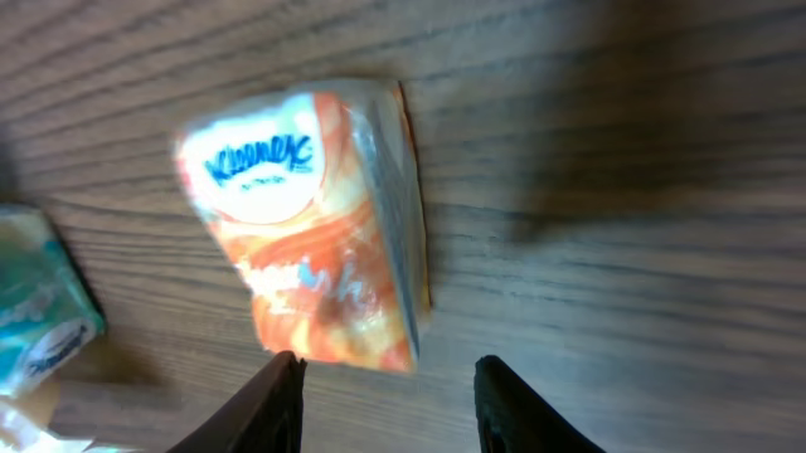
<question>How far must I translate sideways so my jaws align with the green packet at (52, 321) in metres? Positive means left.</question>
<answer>0.154</answer>
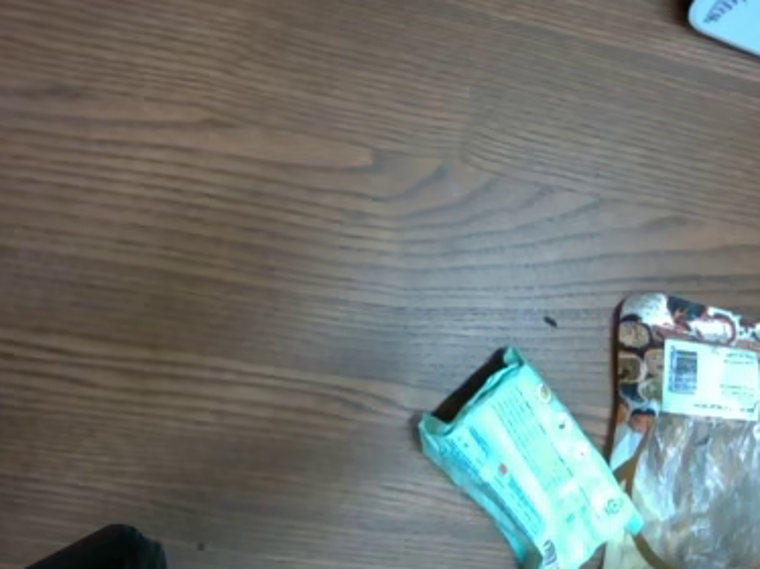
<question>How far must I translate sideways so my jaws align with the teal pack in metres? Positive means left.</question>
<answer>-0.023</answer>
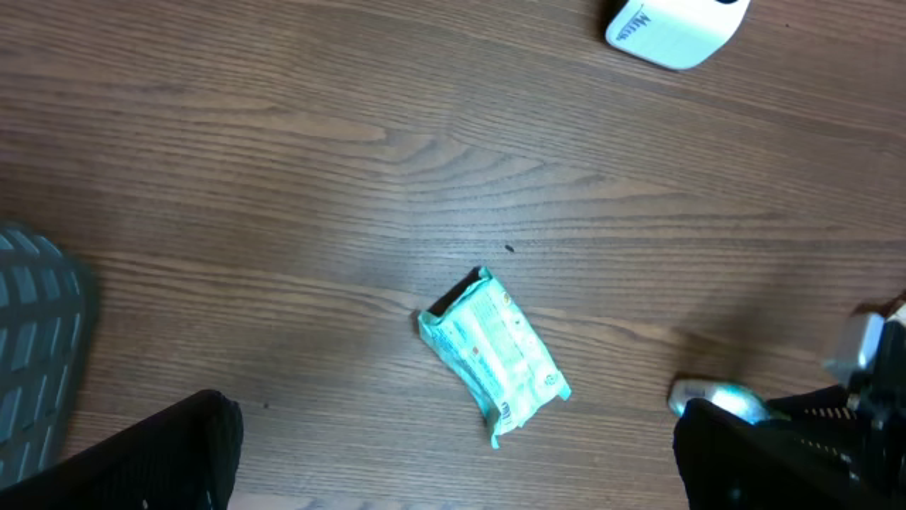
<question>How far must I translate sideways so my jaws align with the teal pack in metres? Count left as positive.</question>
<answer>-0.020</answer>
